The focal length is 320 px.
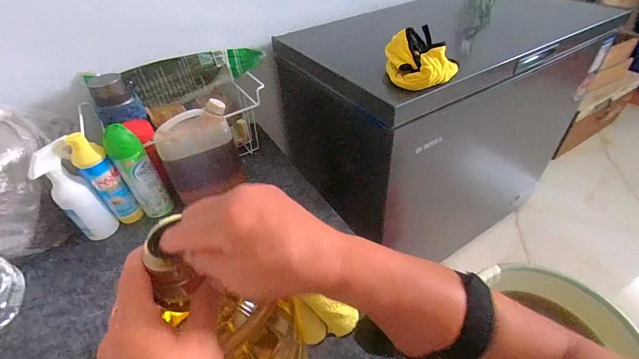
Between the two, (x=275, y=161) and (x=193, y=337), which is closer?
(x=193, y=337)

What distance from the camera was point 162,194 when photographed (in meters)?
0.733

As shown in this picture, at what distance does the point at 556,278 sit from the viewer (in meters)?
0.815

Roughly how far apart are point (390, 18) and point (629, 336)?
120.6 cm

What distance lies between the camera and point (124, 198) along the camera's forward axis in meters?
0.712

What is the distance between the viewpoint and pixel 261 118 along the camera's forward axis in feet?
3.910

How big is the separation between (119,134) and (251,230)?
1.928 ft

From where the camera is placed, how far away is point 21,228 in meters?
0.626

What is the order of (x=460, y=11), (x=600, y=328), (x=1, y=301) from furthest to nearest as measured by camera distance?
1. (x=460, y=11)
2. (x=600, y=328)
3. (x=1, y=301)

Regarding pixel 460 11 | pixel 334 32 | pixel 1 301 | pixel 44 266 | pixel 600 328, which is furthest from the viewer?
pixel 460 11

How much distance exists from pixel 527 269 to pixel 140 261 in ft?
3.073

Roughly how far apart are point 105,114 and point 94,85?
0.220ft

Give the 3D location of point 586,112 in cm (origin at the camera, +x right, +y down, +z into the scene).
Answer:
(161.5, -40.3, 190.5)

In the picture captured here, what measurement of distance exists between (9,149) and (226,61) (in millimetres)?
524

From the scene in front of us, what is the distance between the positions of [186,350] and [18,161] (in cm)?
66.7

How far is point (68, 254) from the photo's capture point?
703mm

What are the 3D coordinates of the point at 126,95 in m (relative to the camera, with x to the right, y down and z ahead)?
(-0.474, -0.206, 0.773)

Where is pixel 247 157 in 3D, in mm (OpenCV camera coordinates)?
(-206, -63, 903)

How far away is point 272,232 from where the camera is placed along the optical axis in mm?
188

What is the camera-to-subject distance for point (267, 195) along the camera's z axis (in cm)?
20.9

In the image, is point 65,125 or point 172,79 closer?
point 65,125

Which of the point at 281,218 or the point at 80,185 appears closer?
the point at 281,218

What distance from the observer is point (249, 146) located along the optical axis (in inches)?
35.51
